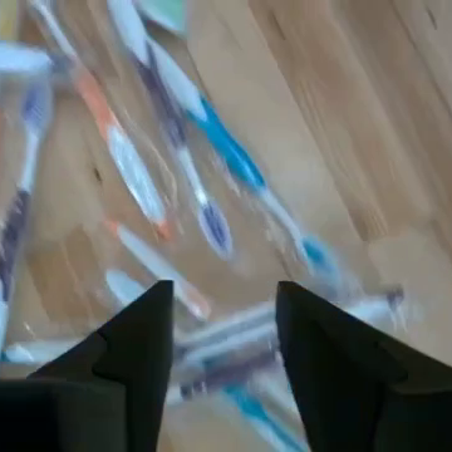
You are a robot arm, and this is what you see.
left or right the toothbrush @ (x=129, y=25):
Left
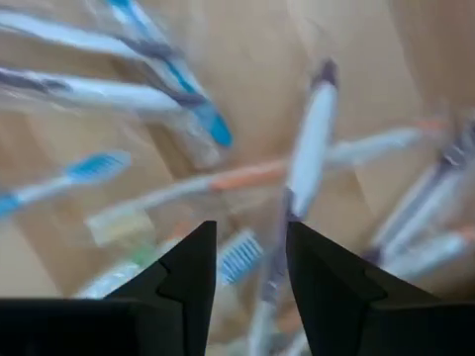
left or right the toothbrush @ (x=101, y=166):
Left
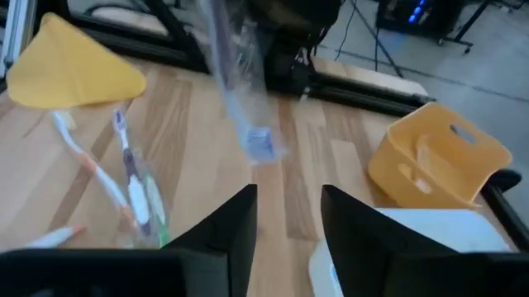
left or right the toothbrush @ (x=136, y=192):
Left
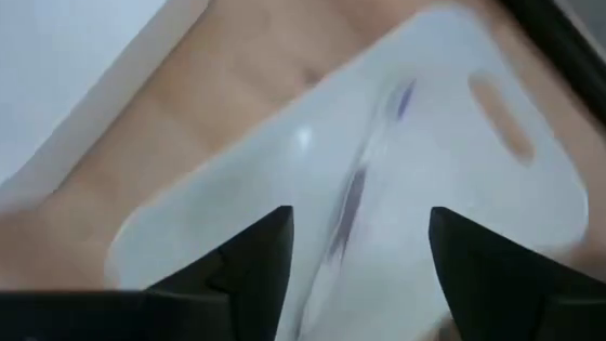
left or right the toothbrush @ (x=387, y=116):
Right
